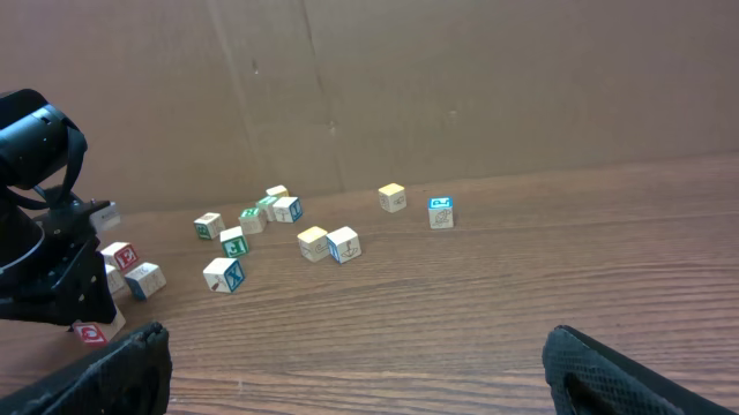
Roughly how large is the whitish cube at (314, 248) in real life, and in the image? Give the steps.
Physical size ≈ 4.1 cm
Opposite edges: (311, 229), (316, 261)
Size in the image = √((316 - 311)² + (261 - 229)²) = 32 px
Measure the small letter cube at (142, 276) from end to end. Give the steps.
Physical size ≈ 3.8 cm
Opposite edges: (136, 267), (153, 292)
Size in the image = √((153 - 136)² + (292 - 267)²) = 30 px
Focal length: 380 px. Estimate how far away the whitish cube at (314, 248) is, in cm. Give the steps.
Distance = focal length · physical size / size in the image = 380 · 4.1 / 32 = 48.7 cm
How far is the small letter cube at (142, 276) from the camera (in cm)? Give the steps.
Distance = focal length · physical size / size in the image = 380 · 3.8 / 30 = 48.1 cm
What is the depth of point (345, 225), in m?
0.545
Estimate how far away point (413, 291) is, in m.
0.389
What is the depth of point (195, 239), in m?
0.590
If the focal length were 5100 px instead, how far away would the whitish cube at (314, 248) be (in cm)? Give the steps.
Distance = focal length · physical size / size in the image = 5100 · 4.1 / 32 = 653.4 cm
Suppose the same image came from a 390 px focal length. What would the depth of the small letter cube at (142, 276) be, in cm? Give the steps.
Distance = focal length · physical size / size in the image = 390 · 3.8 / 30 = 49.4 cm
